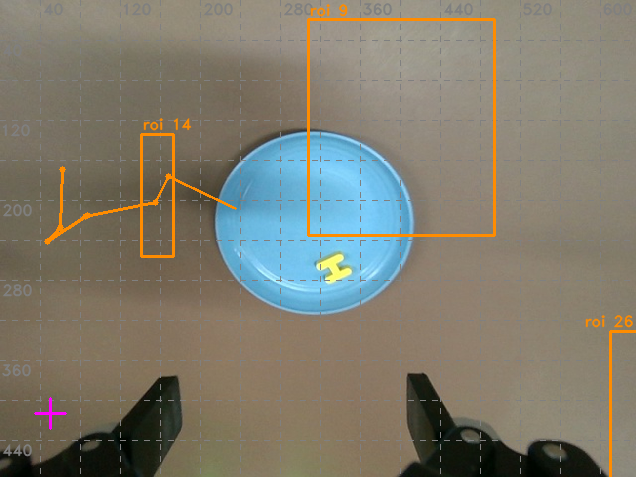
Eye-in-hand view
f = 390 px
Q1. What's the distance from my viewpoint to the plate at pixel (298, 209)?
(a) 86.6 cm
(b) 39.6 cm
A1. b

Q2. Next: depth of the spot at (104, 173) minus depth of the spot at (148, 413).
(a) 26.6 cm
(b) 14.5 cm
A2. a

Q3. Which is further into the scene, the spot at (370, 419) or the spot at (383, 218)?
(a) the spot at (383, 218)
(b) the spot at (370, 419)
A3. b

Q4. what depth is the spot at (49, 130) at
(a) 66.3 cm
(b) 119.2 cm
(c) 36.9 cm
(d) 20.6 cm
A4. c

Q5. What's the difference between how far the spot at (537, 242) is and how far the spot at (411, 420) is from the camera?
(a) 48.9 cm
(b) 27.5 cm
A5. b

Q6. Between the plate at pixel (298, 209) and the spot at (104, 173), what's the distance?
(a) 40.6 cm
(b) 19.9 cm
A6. b

